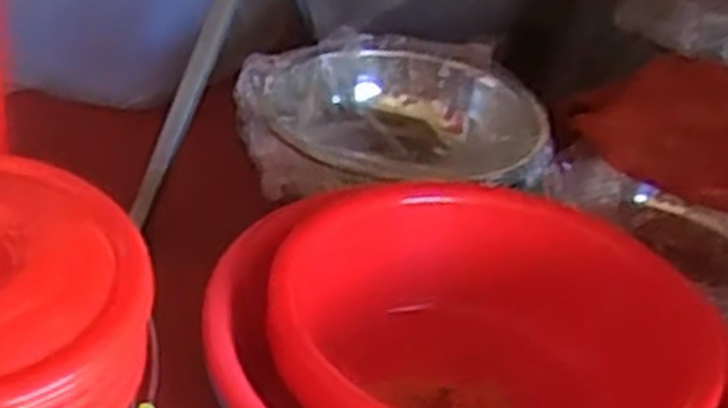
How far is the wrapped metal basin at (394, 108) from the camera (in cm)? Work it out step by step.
Edge pixels: (237, 122), (542, 106)
Real span ≈ 42.6 cm
Span in the image = √((542 − 237)² + (122 − 106)²) = 305 px
Focal length ≈ 990 px
Distance = focal length × real span / span in the image = 990 × 42.6 / 305 = 138.3 cm
